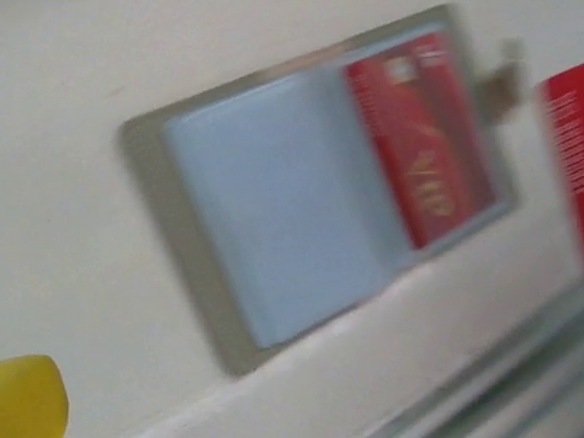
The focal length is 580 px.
### If I wanted my jaws lined up with the red VIP credit card at <408, 89>, how far would I slide sideways, in inches? Reply in plain English.
It's 1.2 inches to the right.

### how far away is the red VIP credit card at <408, 89> from the camera in this shot
(Unit: inches) Reply in plain English.
Approximately 9.8 inches.

